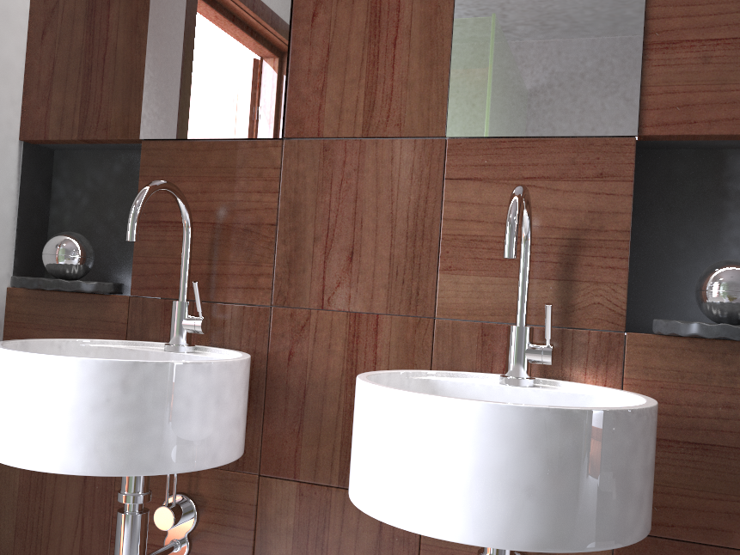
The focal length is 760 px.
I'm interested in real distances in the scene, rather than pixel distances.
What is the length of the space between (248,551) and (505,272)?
2.31 feet

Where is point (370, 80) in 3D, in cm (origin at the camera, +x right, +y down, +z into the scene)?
(0, -36, 139)

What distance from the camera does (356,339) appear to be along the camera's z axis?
138 centimetres

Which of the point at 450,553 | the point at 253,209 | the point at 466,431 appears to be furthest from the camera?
the point at 253,209

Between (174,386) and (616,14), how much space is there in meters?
0.92

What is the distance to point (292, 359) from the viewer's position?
141 cm

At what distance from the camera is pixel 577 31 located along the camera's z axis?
4.19 ft

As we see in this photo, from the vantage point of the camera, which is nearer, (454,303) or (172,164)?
(454,303)

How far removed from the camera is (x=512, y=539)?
2.87ft

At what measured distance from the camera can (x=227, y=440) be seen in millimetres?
1206

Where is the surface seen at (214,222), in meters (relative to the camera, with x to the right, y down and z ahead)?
(-0.30, -0.11, 1.48)

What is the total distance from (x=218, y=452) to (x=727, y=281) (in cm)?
81

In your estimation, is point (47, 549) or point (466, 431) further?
point (47, 549)

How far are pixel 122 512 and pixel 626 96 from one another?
110cm

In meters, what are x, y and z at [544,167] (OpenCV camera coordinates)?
(0.29, -0.19, 1.29)

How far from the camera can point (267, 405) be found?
56.1 inches

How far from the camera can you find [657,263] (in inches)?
52.4

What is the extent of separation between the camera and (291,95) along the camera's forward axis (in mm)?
1441

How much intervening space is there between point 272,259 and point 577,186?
0.57 m

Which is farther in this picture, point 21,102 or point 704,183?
point 21,102

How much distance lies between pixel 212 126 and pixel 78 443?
2.23ft

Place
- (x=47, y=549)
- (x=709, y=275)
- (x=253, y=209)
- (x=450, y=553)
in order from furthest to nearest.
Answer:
(x=47, y=549), (x=253, y=209), (x=450, y=553), (x=709, y=275)

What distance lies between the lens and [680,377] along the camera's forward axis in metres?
1.20
